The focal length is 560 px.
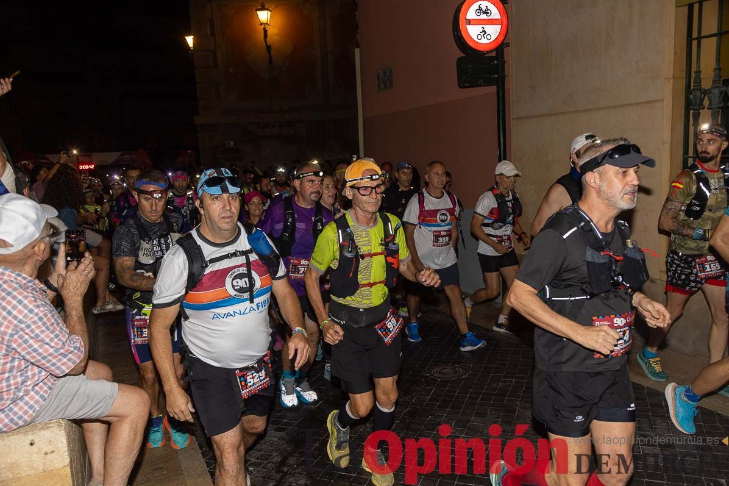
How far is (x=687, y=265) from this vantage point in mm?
5653

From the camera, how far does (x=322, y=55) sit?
22.5 meters

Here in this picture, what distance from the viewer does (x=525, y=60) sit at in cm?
865

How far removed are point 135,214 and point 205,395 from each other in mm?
2099

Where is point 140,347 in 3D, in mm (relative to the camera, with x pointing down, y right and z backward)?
(919, -1976, -4942)

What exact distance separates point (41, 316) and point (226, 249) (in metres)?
1.20

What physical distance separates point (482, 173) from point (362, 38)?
655 cm

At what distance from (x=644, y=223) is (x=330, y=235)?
4562 mm

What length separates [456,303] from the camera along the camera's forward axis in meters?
7.15

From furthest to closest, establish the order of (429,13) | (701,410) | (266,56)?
(266,56)
(429,13)
(701,410)

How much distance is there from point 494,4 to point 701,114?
3.44 m

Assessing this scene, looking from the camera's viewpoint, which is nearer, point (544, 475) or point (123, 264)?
point (544, 475)

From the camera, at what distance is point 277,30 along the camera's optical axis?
2200 centimetres

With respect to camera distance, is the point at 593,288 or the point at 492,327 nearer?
the point at 593,288

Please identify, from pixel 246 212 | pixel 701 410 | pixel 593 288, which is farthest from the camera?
pixel 246 212

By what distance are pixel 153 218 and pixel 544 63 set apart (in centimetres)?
608

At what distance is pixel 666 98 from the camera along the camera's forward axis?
258 inches

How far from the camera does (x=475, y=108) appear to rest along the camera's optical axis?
32.7 feet

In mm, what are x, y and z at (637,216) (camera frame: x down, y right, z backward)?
(-331, 3450, -7070)

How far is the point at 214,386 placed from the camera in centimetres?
370

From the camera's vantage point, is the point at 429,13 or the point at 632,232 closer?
the point at 632,232

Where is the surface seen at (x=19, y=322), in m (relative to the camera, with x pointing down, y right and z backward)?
(0.40, -1.72, -2.79)

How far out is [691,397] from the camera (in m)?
4.74
